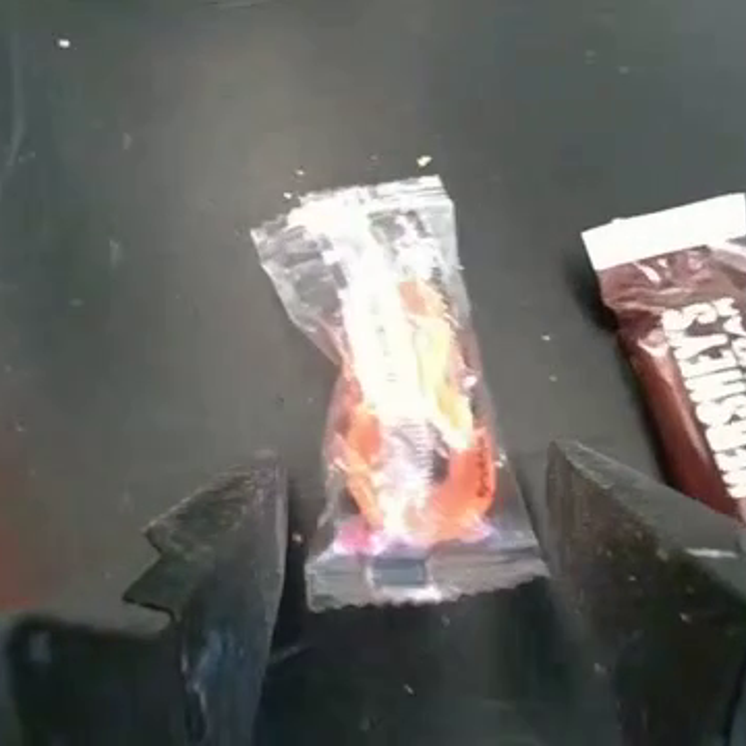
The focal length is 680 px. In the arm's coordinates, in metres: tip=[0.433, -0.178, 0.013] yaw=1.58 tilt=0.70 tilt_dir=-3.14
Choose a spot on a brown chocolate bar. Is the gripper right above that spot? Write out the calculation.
Brown chocolate bar: pixel (744, 452)
Where the gripper would land: (411, 485)
Gap right in the picture ≈ 0.057 m
Gap up in the picture ≈ 0.005 m
Picture right, in the arm's axes = (cos(yaw), sin(yaw)) = (cos(1.58), sin(1.58)) = (-0.009, 1.000)
Picture up, in the arm's axes = (-sin(yaw), cos(yaw)) = (-1.000, -0.009)
Move = gap right · picture right + gap up · picture up = 0.057 · (-0.009, 1.000) + 0.005 · (-1.000, -0.009) = (-0.006, 0.057) m
Target = tip + move = (0.433, -0.178) + (-0.006, 0.057) = (0.427, -0.121) m
Distance to move = √((-0.006)² + 0.057²) = 0.057 m
Lined up (within 0.02 m)? 0.057 ≥ 0.02, so no
